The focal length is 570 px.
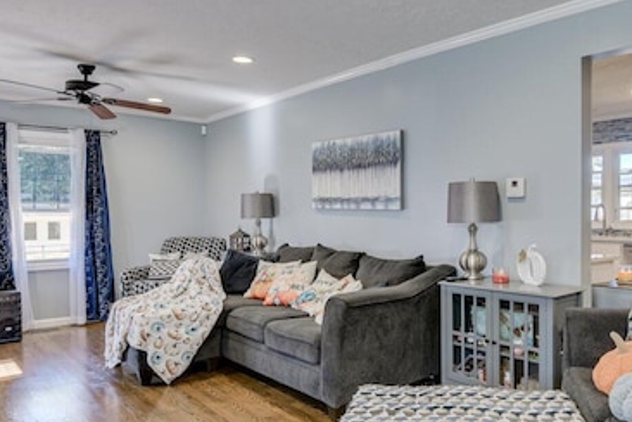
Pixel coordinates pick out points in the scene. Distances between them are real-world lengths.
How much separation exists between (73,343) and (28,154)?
6.77 ft

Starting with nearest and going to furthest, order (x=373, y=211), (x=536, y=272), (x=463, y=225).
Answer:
1. (x=536, y=272)
2. (x=463, y=225)
3. (x=373, y=211)

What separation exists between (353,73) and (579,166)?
230 cm

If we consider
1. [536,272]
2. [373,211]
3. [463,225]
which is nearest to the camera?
[536,272]

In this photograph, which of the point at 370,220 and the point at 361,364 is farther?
the point at 370,220

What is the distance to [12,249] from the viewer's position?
623cm

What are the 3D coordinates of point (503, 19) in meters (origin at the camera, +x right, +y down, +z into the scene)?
(1.17, -1.19, 3.43)

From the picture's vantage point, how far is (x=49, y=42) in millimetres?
4274

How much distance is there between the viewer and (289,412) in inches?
141

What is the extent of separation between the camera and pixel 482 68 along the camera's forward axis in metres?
3.71

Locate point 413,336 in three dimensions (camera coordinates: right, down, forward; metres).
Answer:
(0.64, 0.81, 3.61)

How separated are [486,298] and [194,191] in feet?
16.0

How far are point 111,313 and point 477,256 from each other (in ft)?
9.42

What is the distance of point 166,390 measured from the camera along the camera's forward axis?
13.7 ft

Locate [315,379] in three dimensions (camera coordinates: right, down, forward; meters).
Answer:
(0.01, 1.04, 3.54)

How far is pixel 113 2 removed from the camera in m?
3.40

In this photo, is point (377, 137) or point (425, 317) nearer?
point (425, 317)

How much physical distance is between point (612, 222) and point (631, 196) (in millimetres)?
366

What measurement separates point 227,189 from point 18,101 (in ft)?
7.35

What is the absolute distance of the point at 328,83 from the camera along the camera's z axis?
517 centimetres

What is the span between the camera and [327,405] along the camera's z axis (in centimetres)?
346

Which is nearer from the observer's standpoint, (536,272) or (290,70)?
(536,272)

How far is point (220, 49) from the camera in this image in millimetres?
4318
